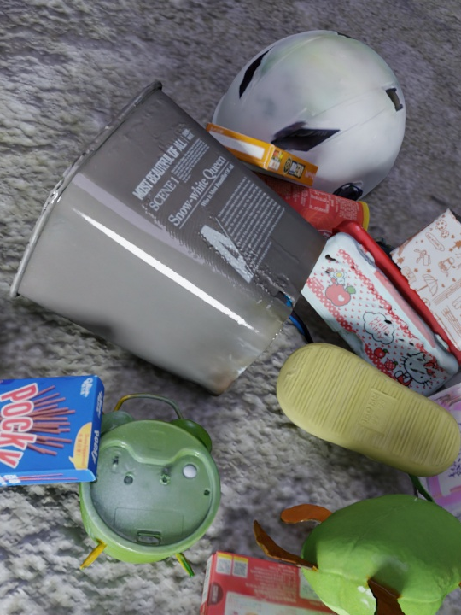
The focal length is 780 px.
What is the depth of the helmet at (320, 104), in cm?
96.8
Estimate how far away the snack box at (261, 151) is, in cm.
81.8
